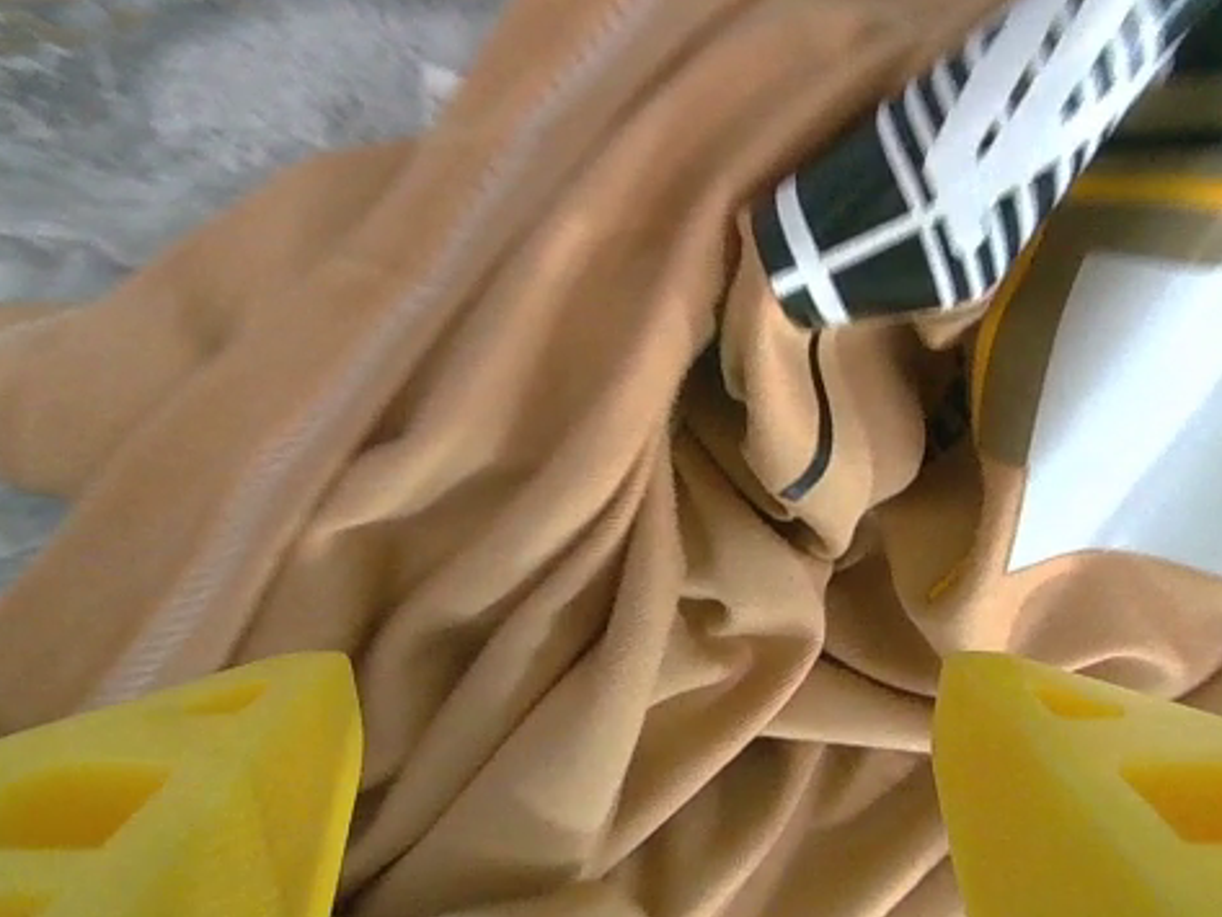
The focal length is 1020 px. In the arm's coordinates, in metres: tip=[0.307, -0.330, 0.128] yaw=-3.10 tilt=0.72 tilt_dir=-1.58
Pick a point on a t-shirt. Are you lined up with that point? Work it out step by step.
T-shirt: pixel (515, 484)
Going straight down, the gripper lands at: (631, 683)
Error right in the image ≈ -0.015 m
Error up in the image ≈ 0.025 m
Image right, in the arm's axes = (cos(yaw), sin(yaw)) = (cos(-3.10), sin(-3.10)) = (-0.999, -0.042)
Image up, in the arm's axes = (-sin(yaw), cos(yaw)) = (0.042, -0.999)
Move = error right × image right + error up × image up = -0.015 × (-0.999, -0.042) + 0.025 × (0.042, -0.999) = (0.016, -0.024) m
New position = tip + move = (0.307, -0.330) + (0.016, -0.024) = (0.323, -0.354) m
Length of the move = √(0.016² + (-0.024)²) = 0.029 m
Lined up (within 0.02 m)? 0.029 ≥ 0.02, so no
